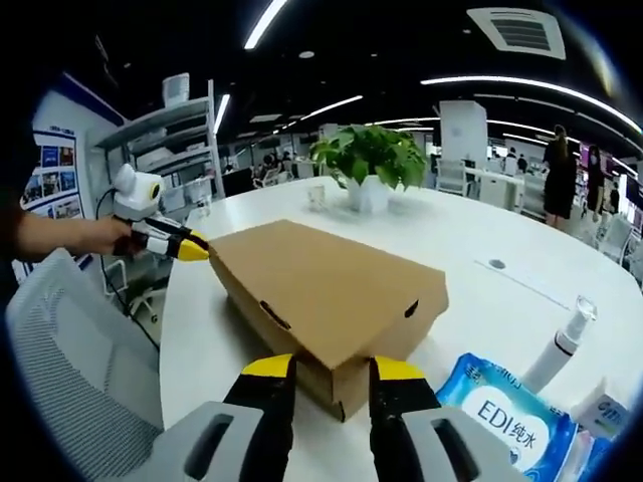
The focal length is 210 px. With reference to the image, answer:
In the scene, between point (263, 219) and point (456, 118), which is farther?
point (456, 118)

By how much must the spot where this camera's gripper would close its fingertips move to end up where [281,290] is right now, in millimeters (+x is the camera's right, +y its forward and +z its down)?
(-48, 28, -31)

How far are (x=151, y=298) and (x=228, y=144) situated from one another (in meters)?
5.513

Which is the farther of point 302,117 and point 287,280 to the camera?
point 302,117

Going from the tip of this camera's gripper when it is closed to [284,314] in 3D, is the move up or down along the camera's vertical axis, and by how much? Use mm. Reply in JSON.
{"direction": "up", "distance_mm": 19}

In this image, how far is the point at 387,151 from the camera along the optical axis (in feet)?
1.839

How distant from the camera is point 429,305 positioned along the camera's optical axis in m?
0.159

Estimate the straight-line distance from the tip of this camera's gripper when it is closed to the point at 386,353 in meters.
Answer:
0.027

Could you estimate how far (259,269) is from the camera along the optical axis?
189 mm

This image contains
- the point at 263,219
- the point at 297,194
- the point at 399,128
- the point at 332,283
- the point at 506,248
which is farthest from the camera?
the point at 399,128

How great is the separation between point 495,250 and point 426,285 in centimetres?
40.5

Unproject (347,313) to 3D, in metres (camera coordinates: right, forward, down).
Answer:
(0.010, 0.129, 0.035)

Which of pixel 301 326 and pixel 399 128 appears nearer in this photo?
pixel 301 326

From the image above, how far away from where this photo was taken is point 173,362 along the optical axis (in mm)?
206

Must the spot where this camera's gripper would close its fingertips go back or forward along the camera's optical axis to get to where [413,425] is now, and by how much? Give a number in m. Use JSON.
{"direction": "back", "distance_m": 0.079}

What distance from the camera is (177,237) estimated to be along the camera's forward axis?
0.815 feet

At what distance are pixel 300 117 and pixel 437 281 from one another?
678.3 cm

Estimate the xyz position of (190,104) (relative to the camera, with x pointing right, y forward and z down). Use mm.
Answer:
(-1393, 1341, -1517)

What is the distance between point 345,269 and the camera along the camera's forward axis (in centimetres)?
18.1

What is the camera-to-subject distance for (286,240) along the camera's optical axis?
0.832 feet

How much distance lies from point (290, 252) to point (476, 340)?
25.1 centimetres

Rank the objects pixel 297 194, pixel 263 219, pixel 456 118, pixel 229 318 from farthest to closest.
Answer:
pixel 456 118 > pixel 297 194 > pixel 263 219 > pixel 229 318

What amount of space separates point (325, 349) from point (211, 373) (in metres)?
0.194

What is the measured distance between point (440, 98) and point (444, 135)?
1.101 metres

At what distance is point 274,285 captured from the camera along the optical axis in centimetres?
16.3

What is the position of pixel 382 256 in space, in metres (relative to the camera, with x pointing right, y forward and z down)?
(0.049, 0.199, -0.001)

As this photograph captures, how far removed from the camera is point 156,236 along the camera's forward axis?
21.6 centimetres
